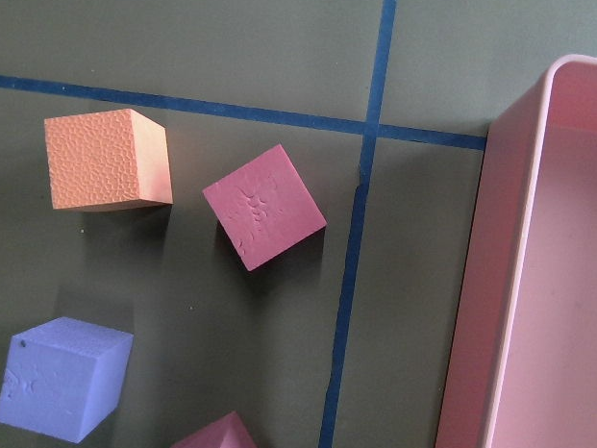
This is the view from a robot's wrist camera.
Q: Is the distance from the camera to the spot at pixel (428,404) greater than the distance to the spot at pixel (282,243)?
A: Yes
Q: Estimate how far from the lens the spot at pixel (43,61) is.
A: 35.3cm
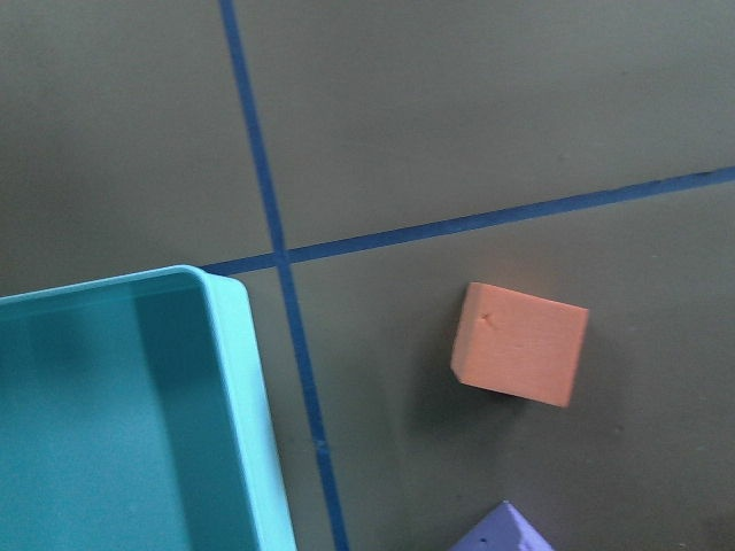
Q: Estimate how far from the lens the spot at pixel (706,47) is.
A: 36.3cm
